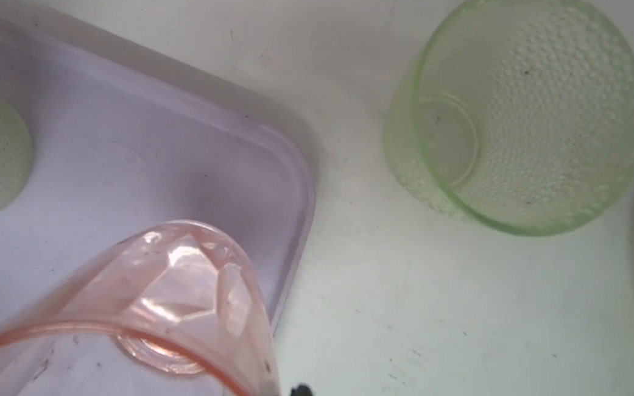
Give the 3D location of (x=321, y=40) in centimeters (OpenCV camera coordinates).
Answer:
(0.1, -7.4, 20.3)

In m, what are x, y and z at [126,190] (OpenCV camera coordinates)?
(-0.092, -0.004, 0.189)

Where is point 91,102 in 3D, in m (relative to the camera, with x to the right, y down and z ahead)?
(-0.110, -0.044, 0.188)

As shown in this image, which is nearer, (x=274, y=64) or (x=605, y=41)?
(x=605, y=41)

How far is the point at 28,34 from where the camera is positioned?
0.592 feet

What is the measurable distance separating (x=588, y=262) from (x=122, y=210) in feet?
0.746

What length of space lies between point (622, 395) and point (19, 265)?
29.3 centimetres

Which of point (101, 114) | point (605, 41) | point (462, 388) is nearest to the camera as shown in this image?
point (605, 41)

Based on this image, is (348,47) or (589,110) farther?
(348,47)

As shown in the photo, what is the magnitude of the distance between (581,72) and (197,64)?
16.0 cm

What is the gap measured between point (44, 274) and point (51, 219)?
24mm

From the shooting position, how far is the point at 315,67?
0.202m

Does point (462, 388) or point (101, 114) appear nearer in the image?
point (101, 114)

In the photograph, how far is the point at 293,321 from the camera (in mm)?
201

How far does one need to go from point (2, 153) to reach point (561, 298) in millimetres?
262

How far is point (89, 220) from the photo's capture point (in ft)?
0.615

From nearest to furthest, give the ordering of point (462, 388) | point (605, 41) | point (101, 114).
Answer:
point (605, 41) → point (101, 114) → point (462, 388)

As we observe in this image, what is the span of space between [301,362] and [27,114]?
0.173 meters

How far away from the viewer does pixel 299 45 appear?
7.93 inches

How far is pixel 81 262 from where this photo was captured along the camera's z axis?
0.187 metres

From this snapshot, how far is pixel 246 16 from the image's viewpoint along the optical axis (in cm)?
19.9

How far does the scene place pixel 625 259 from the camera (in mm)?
218

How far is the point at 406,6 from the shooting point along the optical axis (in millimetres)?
207
